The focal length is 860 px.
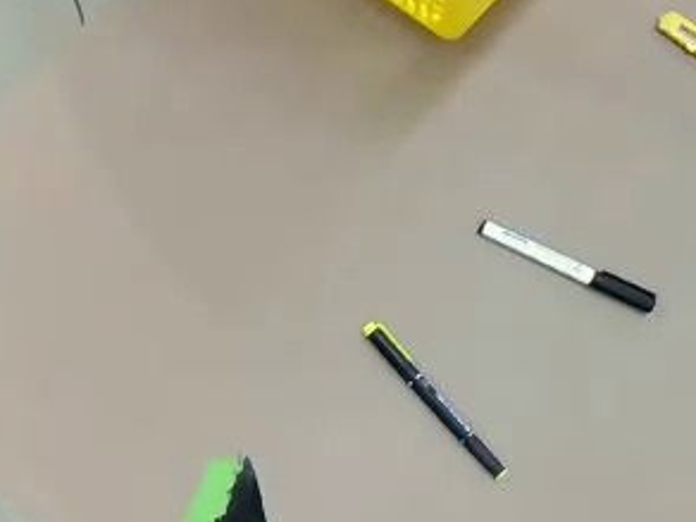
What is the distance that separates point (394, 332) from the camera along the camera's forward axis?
579 mm

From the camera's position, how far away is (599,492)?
552 millimetres

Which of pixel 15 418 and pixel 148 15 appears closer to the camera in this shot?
pixel 15 418

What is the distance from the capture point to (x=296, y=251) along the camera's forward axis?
59.2 cm

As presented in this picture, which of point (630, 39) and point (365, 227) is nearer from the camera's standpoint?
point (365, 227)

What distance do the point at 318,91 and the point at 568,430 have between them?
0.988ft

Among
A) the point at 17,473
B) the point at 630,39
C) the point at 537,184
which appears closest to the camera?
the point at 17,473

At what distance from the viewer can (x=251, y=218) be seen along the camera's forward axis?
59.7 centimetres

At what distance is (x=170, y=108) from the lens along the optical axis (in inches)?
24.37

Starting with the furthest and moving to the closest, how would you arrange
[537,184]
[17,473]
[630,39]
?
[630,39]
[537,184]
[17,473]

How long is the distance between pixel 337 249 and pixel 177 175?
125mm

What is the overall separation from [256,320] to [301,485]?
0.371ft

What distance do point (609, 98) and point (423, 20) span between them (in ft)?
0.515

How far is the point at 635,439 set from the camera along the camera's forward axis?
1.848ft

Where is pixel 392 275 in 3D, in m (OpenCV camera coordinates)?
(0.030, 0.010, 0.591)

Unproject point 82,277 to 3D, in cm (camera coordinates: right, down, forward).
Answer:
(-18.4, 1.3, 58.0)

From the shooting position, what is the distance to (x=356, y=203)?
0.604 m

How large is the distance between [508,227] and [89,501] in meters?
0.344

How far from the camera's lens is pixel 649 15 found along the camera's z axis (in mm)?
666

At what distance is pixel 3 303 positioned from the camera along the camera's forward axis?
22.49 inches

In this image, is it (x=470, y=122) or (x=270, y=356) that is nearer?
(x=270, y=356)

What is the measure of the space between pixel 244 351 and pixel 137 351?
0.238ft

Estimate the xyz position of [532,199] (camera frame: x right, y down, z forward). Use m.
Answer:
(0.133, -0.044, 0.612)
